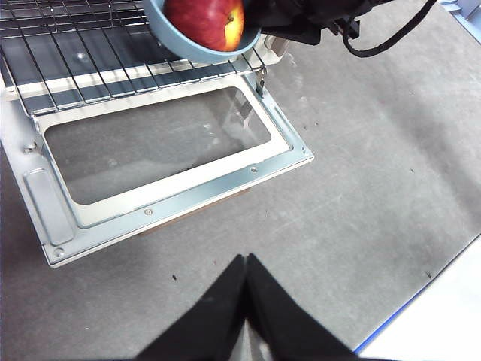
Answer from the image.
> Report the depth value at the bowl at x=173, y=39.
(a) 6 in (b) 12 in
b
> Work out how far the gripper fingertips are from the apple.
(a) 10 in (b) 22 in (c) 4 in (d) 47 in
a
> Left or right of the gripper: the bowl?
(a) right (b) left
b
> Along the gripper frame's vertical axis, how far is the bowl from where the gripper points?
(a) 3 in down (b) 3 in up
b
